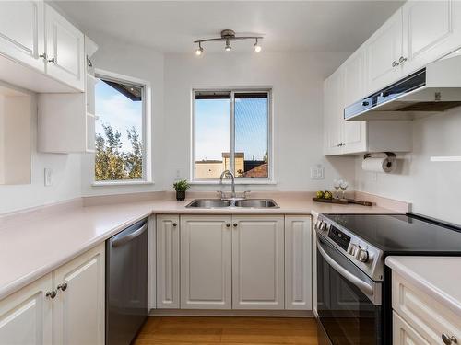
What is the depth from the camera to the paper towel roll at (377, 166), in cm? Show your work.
Opposite edges: (361, 163), (396, 165)
Real size across the view ≈ 25.2 cm
Size in pixels = √((396 - 361)² + (165 - 163)²) = 35 px
Focal length ≈ 280 px
Depth = focal length · real size / size in pixels = 280 · 25.2 / 35 = 201.6 cm
